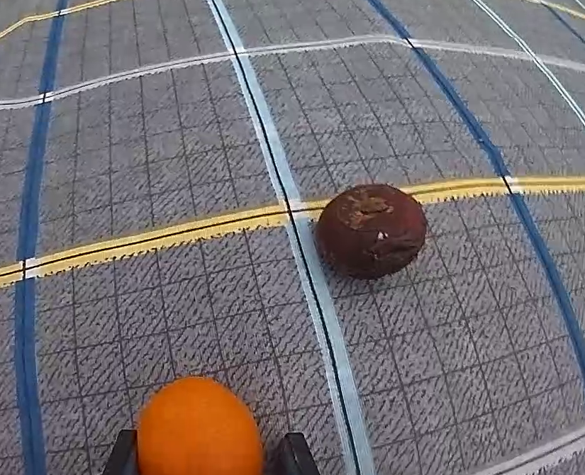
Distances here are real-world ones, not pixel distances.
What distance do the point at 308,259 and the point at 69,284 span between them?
0.09 m

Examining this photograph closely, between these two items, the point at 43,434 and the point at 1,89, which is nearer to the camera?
the point at 43,434

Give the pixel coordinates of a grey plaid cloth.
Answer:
[137, 134]

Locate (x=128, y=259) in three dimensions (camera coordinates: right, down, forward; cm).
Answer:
(-5.8, 0.7, 14.9)

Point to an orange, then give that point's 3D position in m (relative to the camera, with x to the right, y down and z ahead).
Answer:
[199,449], at (-0.020, 0.048, 0.089)

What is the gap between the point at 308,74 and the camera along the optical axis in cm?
21.2

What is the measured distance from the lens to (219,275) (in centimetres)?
14.8

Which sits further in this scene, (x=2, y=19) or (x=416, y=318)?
(x=2, y=19)

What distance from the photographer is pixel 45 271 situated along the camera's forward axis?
0.14 meters

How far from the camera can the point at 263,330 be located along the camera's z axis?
0.14m

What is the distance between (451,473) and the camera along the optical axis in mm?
118

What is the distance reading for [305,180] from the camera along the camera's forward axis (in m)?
0.17

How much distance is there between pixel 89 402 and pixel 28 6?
320 millimetres

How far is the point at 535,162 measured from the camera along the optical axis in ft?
0.64

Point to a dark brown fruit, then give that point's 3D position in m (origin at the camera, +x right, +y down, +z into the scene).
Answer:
[371, 231], at (0.025, -0.002, 0.134)

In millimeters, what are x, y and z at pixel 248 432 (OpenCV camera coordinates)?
(-10, 47, 98)

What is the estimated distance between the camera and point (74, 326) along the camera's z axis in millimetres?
133

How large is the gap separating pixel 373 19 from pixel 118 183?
19.1 cm

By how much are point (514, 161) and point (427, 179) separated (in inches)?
2.19

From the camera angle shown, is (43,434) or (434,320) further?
(434,320)
